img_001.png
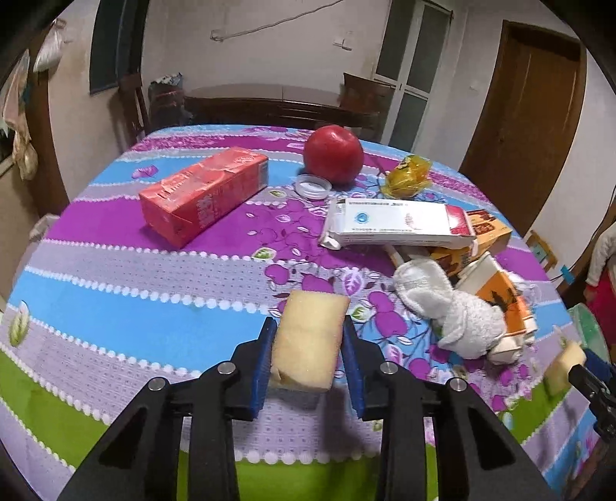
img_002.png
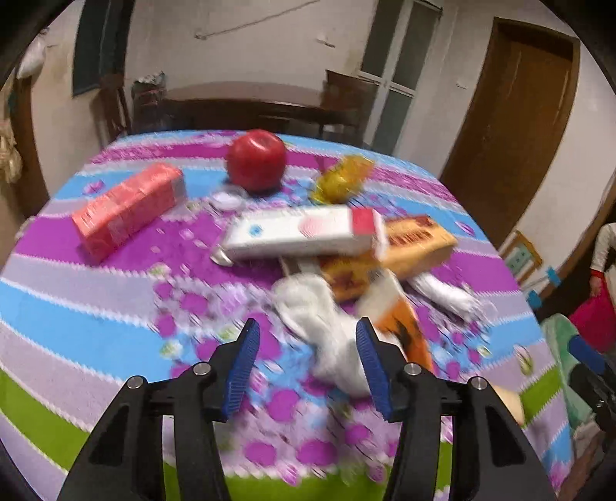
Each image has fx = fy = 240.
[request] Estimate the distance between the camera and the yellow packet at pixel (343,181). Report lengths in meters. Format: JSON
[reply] {"result_m": 0.275}
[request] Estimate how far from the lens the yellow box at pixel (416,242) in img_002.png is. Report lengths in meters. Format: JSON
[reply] {"result_m": 0.191}
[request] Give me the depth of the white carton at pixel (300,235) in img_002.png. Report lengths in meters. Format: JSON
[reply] {"result_m": 0.178}
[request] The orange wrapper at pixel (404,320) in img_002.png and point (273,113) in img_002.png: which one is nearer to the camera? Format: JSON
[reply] {"result": "orange wrapper at pixel (404,320) in img_002.png"}
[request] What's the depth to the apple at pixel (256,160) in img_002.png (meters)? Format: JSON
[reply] {"result_m": 0.236}
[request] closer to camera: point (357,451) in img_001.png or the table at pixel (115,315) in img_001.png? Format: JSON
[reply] {"result": "point (357,451) in img_001.png"}
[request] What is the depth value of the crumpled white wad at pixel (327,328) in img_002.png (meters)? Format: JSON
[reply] {"result_m": 0.142}
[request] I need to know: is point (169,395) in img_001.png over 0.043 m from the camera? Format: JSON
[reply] {"result": true}
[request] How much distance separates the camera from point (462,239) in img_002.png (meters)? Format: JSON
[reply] {"result_m": 0.317}
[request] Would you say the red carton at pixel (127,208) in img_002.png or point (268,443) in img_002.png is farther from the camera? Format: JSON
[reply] {"result": "red carton at pixel (127,208) in img_002.png"}
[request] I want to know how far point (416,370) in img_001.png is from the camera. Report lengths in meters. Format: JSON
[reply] {"result_m": 0.132}
